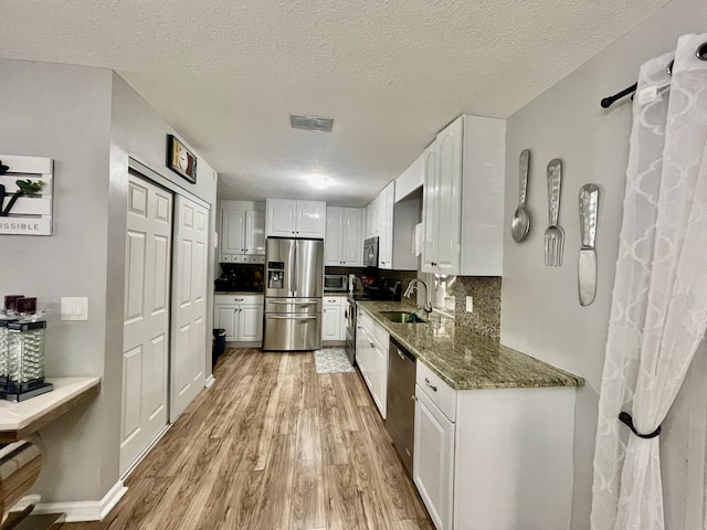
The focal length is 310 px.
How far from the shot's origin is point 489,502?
1.39 meters

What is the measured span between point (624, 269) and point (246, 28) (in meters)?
1.76

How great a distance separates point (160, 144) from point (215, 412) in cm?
227

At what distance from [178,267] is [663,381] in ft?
9.56

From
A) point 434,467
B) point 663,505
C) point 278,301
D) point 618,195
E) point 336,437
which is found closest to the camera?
point 663,505

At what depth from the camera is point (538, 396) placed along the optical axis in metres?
1.43

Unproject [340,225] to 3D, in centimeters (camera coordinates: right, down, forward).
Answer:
(-22, -67, 527)

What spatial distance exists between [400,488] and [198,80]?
263 centimetres

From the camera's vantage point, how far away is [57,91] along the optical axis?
160 centimetres

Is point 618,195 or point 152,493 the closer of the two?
point 618,195

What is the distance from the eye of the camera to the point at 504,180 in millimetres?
2027

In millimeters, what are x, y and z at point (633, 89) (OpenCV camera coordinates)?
(1054, -659, 1157)

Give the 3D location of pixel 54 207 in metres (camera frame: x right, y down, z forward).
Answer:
(-1.56, -0.30, 1.60)

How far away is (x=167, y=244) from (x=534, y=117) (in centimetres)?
269

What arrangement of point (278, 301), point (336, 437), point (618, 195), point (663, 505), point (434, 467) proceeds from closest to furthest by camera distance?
1. point (663, 505)
2. point (618, 195)
3. point (434, 467)
4. point (336, 437)
5. point (278, 301)

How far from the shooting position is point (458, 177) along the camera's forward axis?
6.60ft

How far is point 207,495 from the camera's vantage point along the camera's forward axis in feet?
5.86

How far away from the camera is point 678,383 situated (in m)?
0.95

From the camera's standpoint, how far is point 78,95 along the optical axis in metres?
1.62

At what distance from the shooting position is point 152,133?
2.05 m

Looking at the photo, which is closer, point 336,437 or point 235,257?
point 336,437

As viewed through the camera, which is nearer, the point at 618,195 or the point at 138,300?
the point at 618,195

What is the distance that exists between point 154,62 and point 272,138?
0.97m
